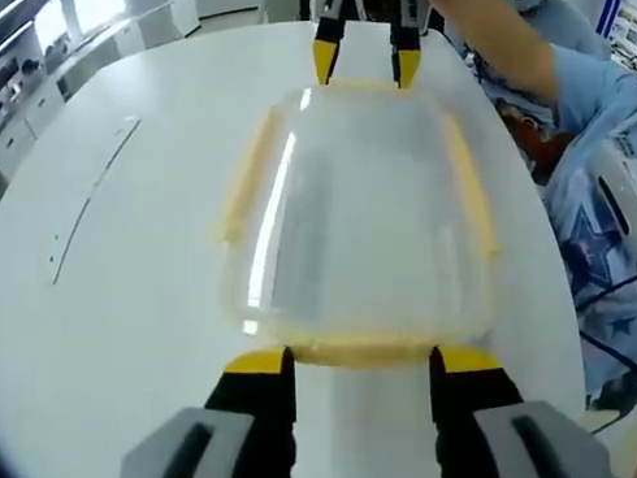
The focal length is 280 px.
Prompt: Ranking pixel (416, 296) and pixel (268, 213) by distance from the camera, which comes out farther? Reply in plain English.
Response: Pixel (268, 213) is further.

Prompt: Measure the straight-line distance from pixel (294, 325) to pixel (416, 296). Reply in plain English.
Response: Approximately 89 mm.

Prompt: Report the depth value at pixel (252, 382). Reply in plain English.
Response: 84 mm or so.

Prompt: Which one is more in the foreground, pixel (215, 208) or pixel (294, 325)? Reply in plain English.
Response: pixel (294, 325)

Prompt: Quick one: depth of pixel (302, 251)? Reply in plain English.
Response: Somewhere near 208 mm.

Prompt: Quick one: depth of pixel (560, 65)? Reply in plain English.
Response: I'd estimate 204 mm.

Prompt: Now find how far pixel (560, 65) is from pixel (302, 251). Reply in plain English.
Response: approx 417 mm

